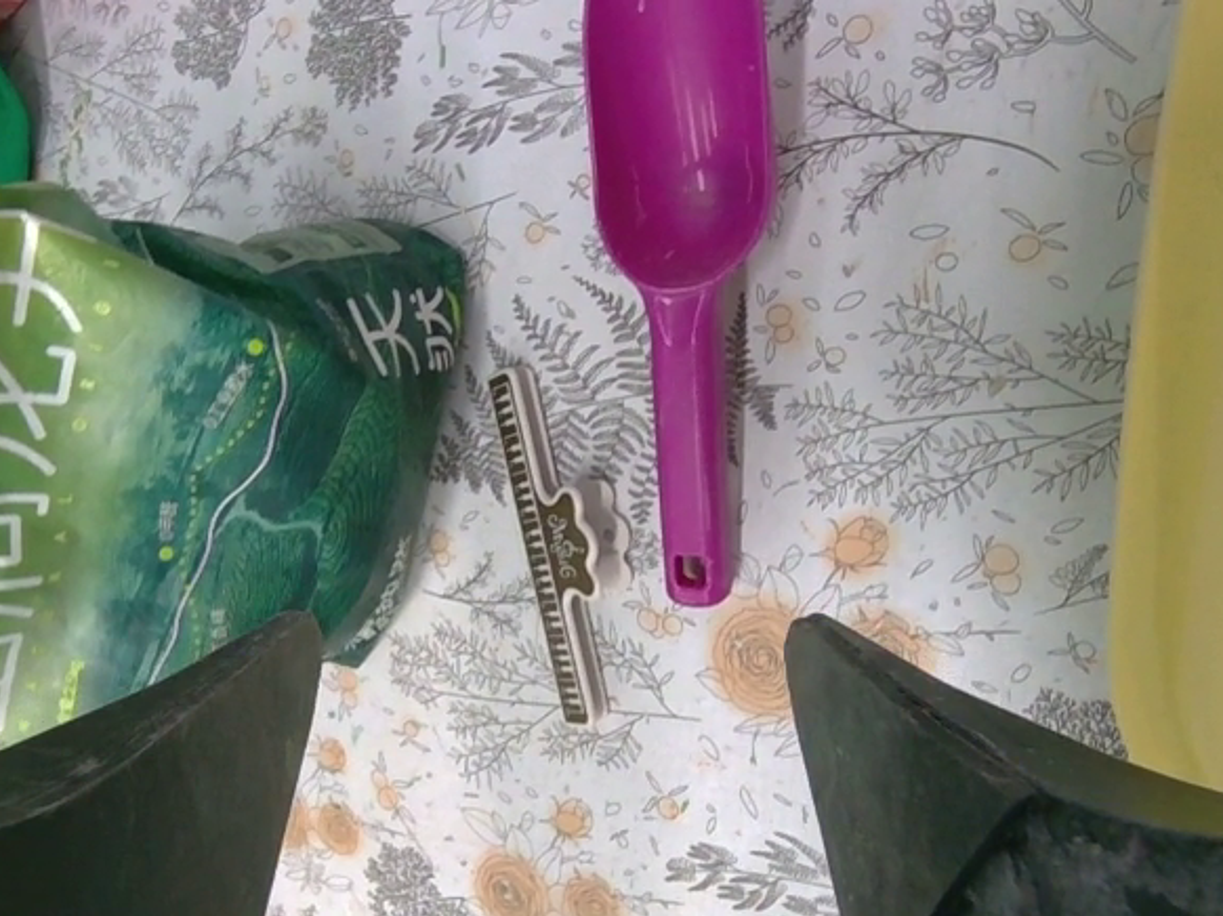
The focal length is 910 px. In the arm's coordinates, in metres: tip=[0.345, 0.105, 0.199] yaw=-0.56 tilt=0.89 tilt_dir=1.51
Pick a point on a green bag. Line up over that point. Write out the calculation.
Green bag: at (112, 477)
Going straight down, the gripper lands at: (845, 504)
Error right in the picture ≈ -0.198 m
Error up in the picture ≈ 0.013 m
Picture right, in the arm's axes = (cos(yaw), sin(yaw)) = (cos(-0.56), sin(-0.56)) = (0.847, -0.531)
Picture up, in the arm's axes = (-sin(yaw), cos(yaw)) = (0.531, 0.847)
Move = error right × picture right + error up × picture up = -0.198 × (0.847, -0.531) + 0.013 × (0.531, 0.847) = (-0.161, 0.116) m
Target = tip + move = (0.345, 0.105) + (-0.161, 0.116) = (0.184, 0.221) m
Length of the move = √((-0.161)² + 0.116²) = 0.198 m
Lined up before moving (within 0.02 m)? 0.198 ≥ 0.02, so no
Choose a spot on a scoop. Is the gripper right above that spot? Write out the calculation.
Scoop: at (675, 51)
Going straight down, the gripper lands at: (845, 504)
Error right in the picture ≈ -0.042 m
Error up in the picture ≈ 0.142 m
Picture right, in the arm's axes = (cos(yaw), sin(yaw)) = (cos(-0.56), sin(-0.56)) = (0.847, -0.531)
Picture up, in the arm's axes = (-sin(yaw), cos(yaw)) = (0.531, 0.847)
Move = error right × picture right + error up × picture up = -0.042 × (0.847, -0.531) + 0.142 × (0.531, 0.847) = (0.040, 0.143) m
Target = tip + move = (0.345, 0.105) + (0.040, 0.143) = (0.385, 0.248) m
Length of the move = √(0.040² + 0.143²) = 0.148 m
Lined up (within 0.02 m)? 0.148 ≥ 0.02, so no
